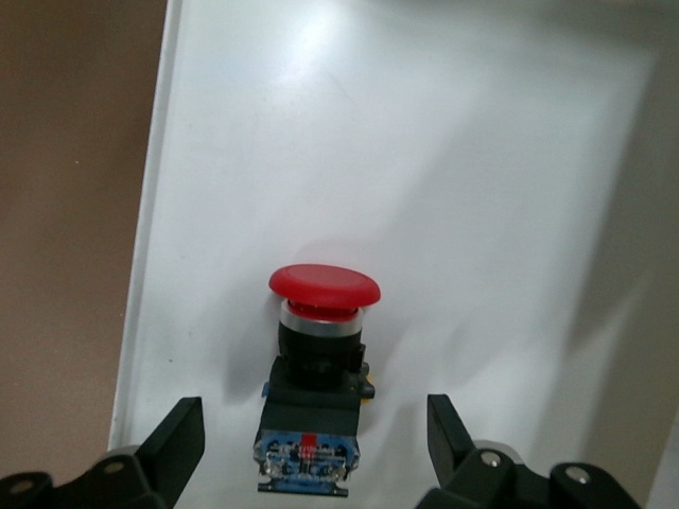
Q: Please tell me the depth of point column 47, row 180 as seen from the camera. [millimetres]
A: 293 millimeters
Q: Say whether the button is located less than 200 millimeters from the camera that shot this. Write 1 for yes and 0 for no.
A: 1
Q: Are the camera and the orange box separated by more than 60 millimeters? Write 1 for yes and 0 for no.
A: No orange box in this image
